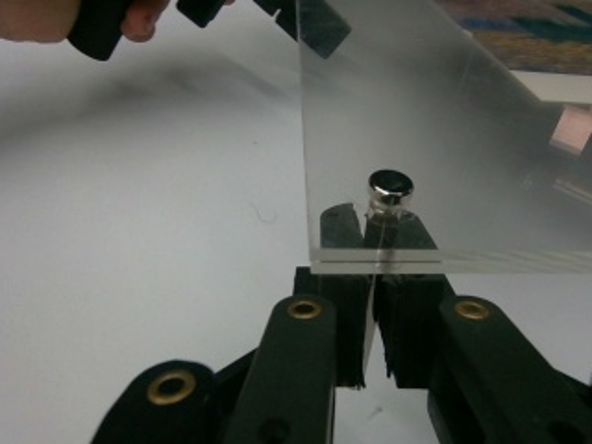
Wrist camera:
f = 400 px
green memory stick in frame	0.
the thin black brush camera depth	Not in view.
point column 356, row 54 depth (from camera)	20.7 centimeters.
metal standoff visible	1.
